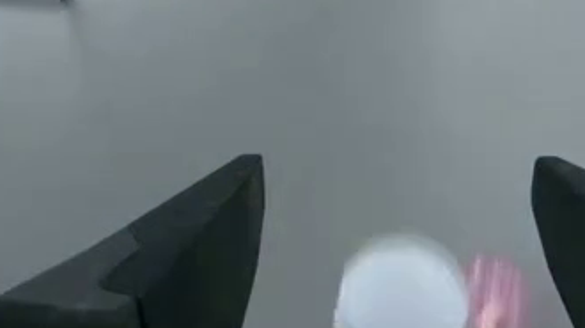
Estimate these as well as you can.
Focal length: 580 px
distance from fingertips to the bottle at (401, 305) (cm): 2.6
